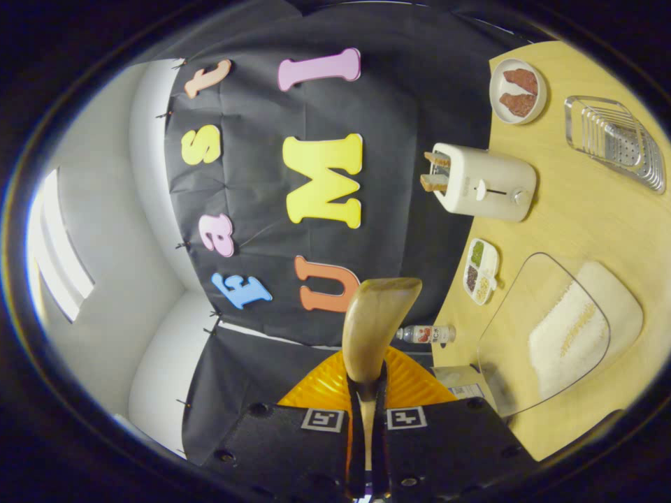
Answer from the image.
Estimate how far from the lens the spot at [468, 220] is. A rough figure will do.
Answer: 65 cm
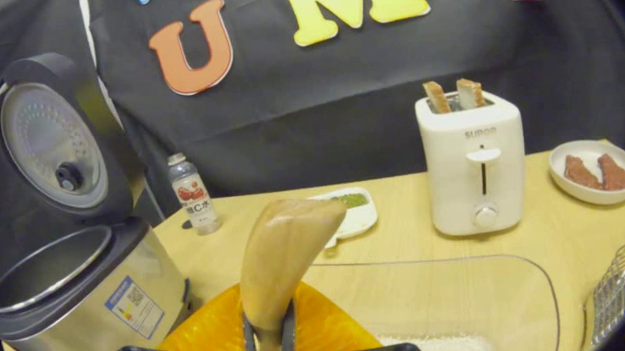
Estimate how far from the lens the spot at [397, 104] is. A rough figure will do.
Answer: 60 cm
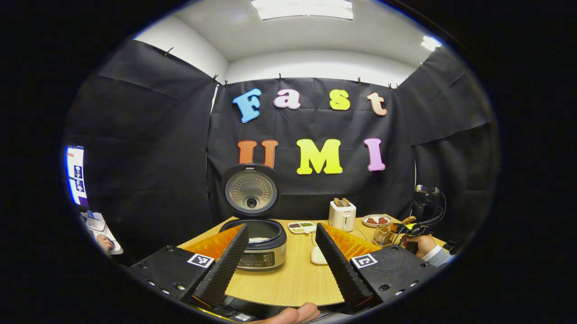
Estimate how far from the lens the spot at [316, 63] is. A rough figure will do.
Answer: 134 cm
